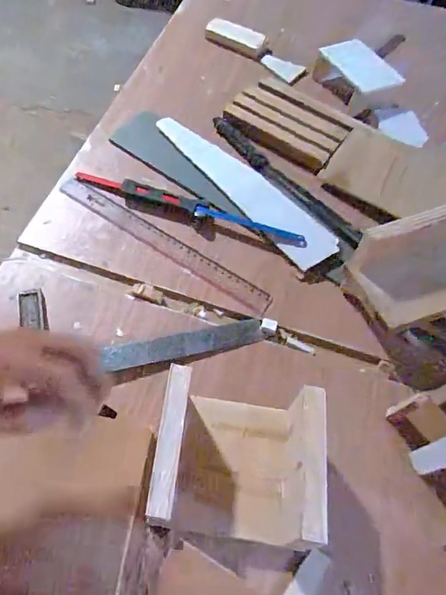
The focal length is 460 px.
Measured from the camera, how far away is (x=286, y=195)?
59.0cm

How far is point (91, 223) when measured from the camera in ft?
1.82

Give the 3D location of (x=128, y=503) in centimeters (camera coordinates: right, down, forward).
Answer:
(-8.0, 17.0, 39.0)

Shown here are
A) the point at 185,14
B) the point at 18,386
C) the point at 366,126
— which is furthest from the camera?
the point at 185,14

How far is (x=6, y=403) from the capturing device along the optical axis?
0.29 meters

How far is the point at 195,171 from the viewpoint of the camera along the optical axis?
0.60 meters

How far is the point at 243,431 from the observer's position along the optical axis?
436mm

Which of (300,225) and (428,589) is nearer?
(428,589)

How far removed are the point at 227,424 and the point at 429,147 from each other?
1.522ft

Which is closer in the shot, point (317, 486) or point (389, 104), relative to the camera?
point (317, 486)

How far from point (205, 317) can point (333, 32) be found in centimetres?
57.5

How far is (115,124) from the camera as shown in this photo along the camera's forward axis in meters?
0.65

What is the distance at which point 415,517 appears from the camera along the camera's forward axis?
1.437 ft

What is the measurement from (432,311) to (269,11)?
0.58 meters

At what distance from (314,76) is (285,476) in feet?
1.98

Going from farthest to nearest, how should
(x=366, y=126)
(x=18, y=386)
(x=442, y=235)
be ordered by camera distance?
(x=366, y=126), (x=442, y=235), (x=18, y=386)

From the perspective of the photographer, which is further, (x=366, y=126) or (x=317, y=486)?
(x=366, y=126)

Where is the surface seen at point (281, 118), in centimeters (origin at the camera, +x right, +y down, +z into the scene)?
(8.5, -26.1, 65.0)

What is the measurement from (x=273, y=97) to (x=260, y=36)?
6.25 inches

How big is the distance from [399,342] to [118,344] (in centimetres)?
29.7

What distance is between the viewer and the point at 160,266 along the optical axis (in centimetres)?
53.1

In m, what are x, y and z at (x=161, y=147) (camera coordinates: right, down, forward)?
(-0.087, -0.213, 0.625)

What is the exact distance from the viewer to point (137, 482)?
39.9 cm
